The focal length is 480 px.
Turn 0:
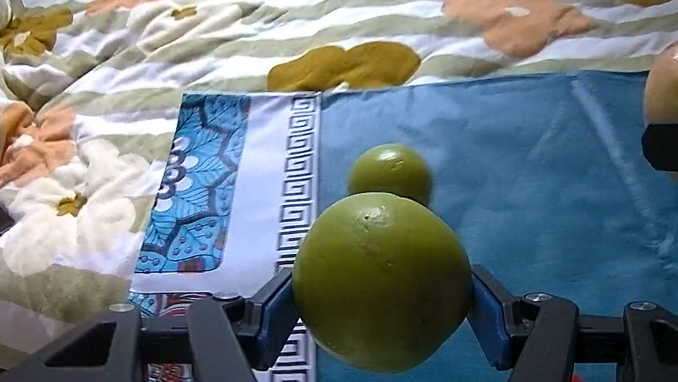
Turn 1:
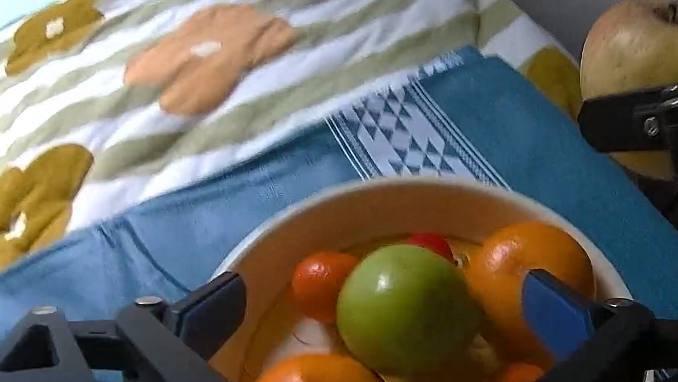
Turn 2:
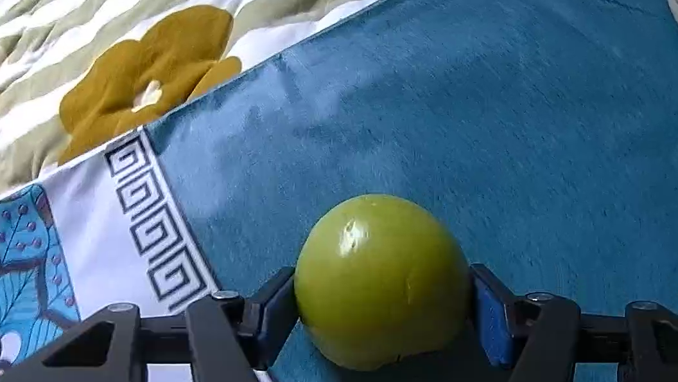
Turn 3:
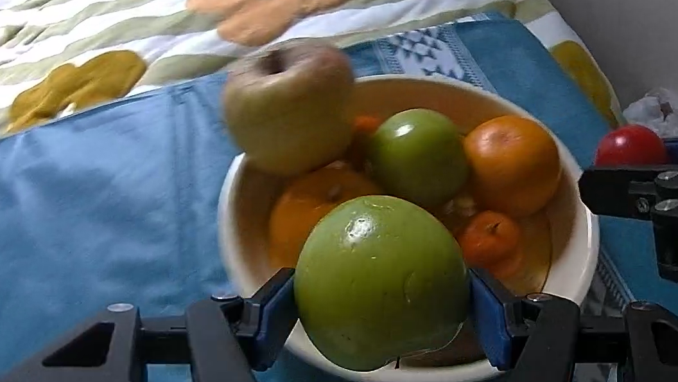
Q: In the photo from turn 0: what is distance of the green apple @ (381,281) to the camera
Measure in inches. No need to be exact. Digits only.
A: 5
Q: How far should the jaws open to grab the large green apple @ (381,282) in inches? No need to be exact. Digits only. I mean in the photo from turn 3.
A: 2
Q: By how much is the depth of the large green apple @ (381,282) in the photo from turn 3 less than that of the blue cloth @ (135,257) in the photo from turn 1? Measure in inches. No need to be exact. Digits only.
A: 6
